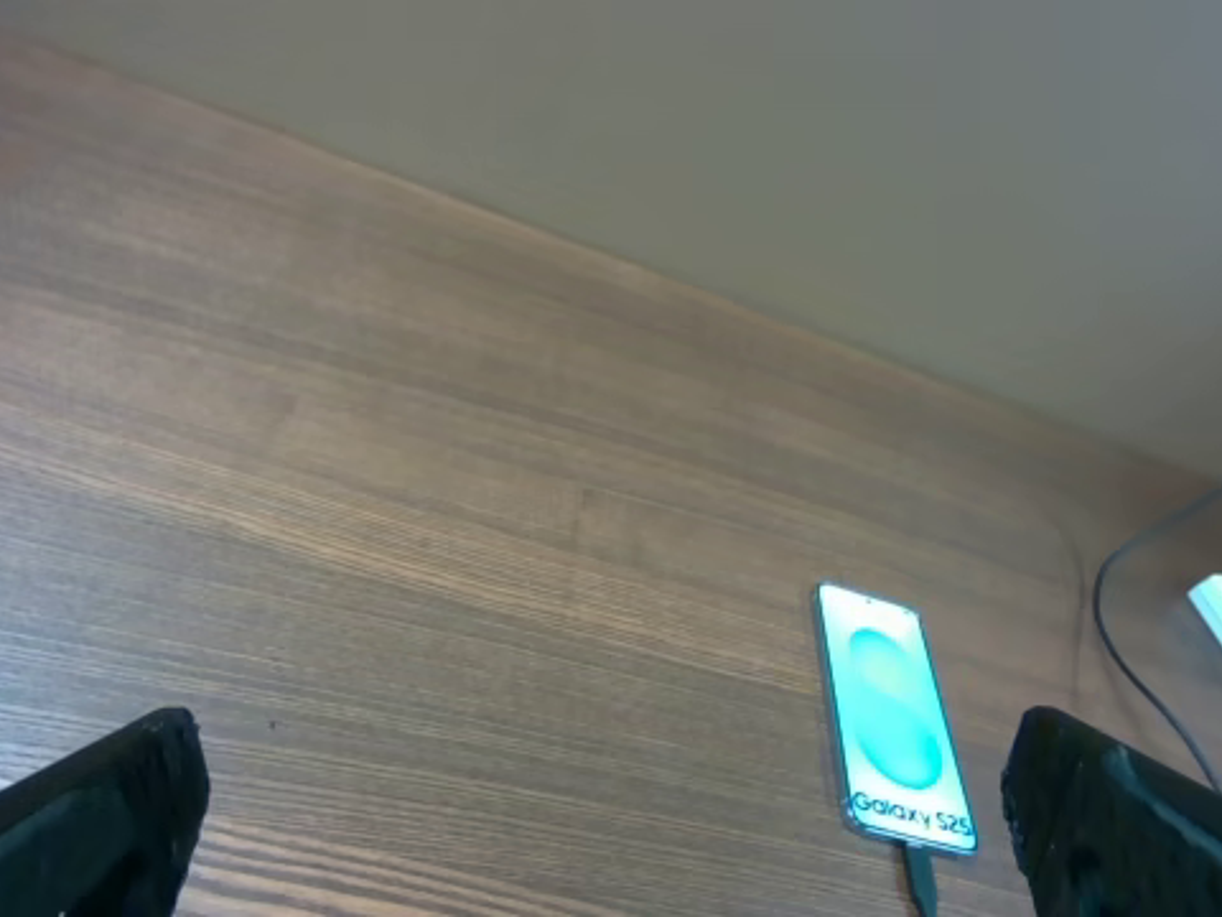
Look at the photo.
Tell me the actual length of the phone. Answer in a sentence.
The real-world length of the phone comes to approximately 5.6 inches.

